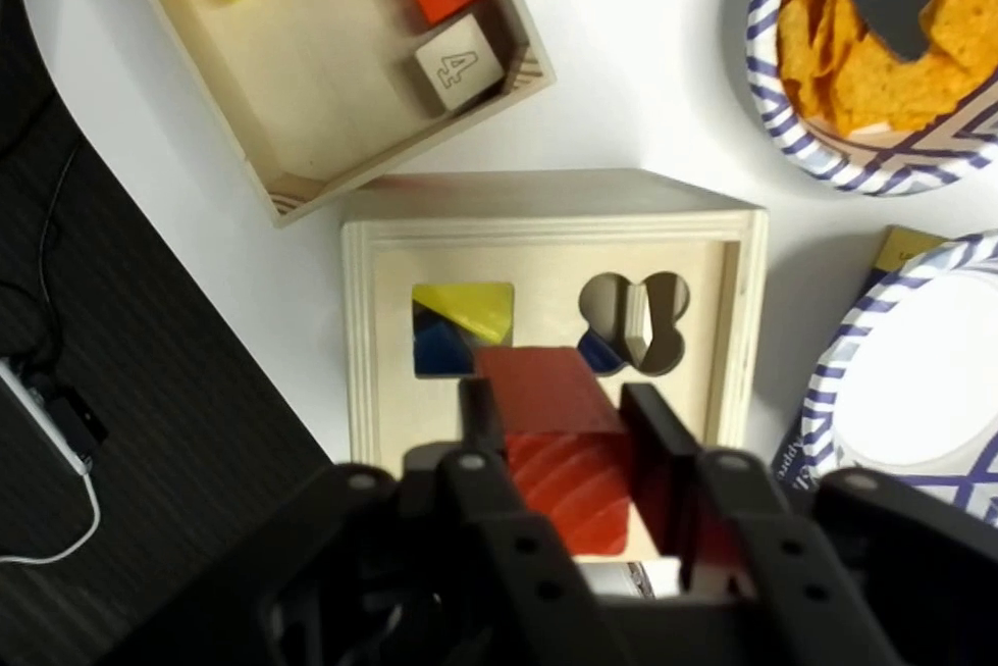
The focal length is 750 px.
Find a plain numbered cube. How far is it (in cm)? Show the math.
Pixel: (459, 60)
Edges: (442, 32), (479, 93)
Size in the image = √((479 - 442)² + (93 - 32)²) = 71 px
Actual size ≈ 3.0 cm
Depth = focal length × actual size / size in the image = 750 × 3.0 / 71 = 31.7 cm
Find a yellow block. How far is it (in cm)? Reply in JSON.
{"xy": [473, 305], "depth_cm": 26.8}
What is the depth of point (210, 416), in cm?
128.5
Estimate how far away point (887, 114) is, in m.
0.356
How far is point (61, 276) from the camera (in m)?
1.198
